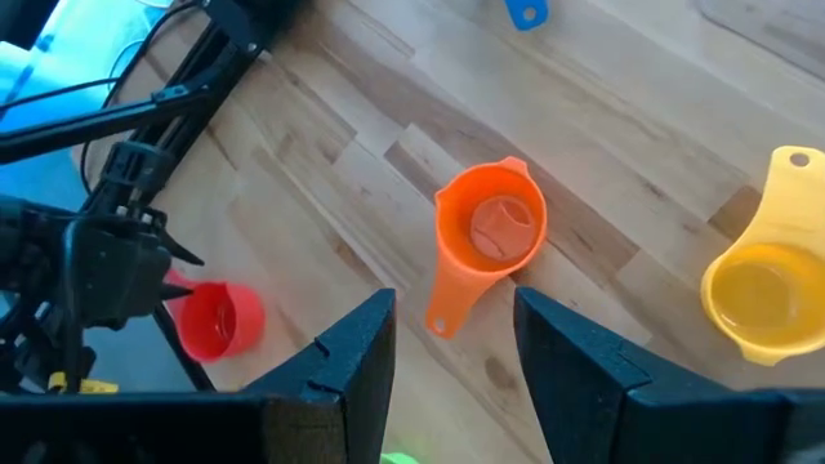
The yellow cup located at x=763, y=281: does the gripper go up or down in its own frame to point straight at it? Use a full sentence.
In the gripper frame, pointing straight at the yellow cup located at x=763, y=281 requires the gripper to move down.

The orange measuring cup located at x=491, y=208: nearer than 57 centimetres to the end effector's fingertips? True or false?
true

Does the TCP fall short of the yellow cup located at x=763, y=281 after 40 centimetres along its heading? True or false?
false

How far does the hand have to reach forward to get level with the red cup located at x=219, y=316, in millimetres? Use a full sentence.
To be level with the red cup located at x=219, y=316, the gripper must still advance 279 millimetres.

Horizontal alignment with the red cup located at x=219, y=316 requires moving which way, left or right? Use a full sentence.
Relative to my fingers, the red cup located at x=219, y=316 is on my left.

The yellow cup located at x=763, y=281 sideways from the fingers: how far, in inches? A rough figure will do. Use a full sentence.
Relative to the jaws, the side-to-side position of the yellow cup located at x=763, y=281 is 9 inches to the right.

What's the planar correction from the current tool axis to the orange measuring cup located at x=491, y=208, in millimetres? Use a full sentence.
To line the gripper up with the orange measuring cup located at x=491, y=208 in its own frame, it should move 52 millimetres to the right and 53 millimetres down.

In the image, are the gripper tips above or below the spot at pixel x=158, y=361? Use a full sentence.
In the image, the gripper tips are above the spot at pixel x=158, y=361.

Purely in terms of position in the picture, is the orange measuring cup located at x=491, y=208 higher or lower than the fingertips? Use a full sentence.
The orange measuring cup located at x=491, y=208 is higher in the picture.

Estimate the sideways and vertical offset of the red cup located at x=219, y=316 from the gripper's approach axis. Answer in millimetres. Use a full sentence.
The alignment correction needed for the red cup located at x=219, y=316 in the gripper's own frame is 221 millimetres to the left and 178 millimetres down.

